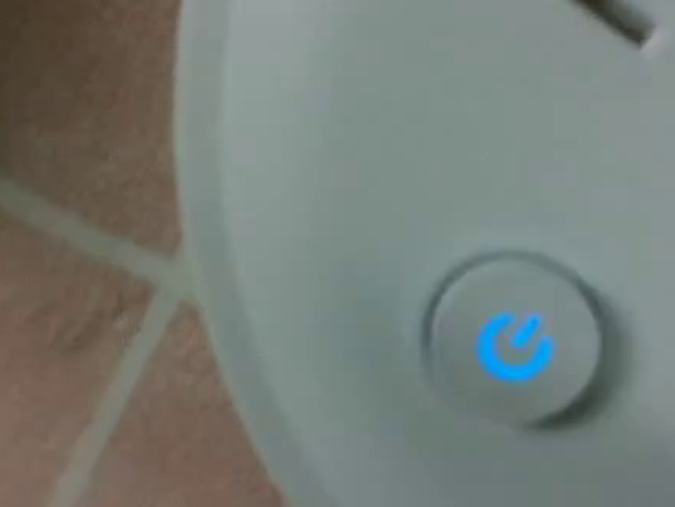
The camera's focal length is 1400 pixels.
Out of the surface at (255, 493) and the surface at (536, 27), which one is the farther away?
The surface at (255, 493), it's more distant.
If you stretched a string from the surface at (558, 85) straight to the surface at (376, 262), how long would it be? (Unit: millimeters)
Roughly 22 mm in a straight line.
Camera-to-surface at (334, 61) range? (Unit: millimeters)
Close to 120 mm.
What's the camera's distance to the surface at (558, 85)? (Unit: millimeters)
Its depth is about 118 mm.
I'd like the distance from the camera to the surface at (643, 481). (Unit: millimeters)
Roughly 127 mm.
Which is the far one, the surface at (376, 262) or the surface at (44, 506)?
Probably the surface at (44, 506).
